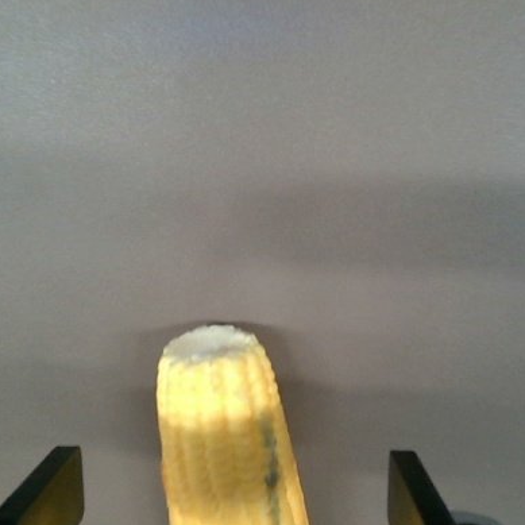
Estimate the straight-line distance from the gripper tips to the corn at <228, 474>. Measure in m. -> 0.009 metres from the fingertips.
